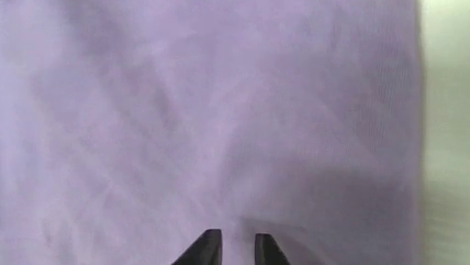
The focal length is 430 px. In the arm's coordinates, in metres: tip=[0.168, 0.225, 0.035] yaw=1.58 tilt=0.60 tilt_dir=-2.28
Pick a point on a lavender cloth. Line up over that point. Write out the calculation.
Lavender cloth: pixel (178, 92)
Where the gripper would land: (265, 215)
Gap right in the image ≈ -0.036 m
Gap up in the image ≈ 0.044 m
Image right, in the arm's axes = (cos(yaw), sin(yaw)) = (cos(1.58), sin(1.58)) = (-0.009, 1.000)
Image up, in the arm's axes = (-sin(yaw), cos(yaw)) = (-1.000, -0.009)
Move = gap right · image right + gap up · image up = -0.036 · (-0.009, 1.000) + 0.044 · (-1.000, -0.009) = (-0.044, -0.036) m
Goal = tip + move = (0.168, 0.225) + (-0.044, -0.036) = (0.124, 0.189) m
Length of the move = √((-0.044)² + (-0.036)²) = 0.057 m
Lined up already (within 0.02 m)? 0.057 ≥ 0.02, so no
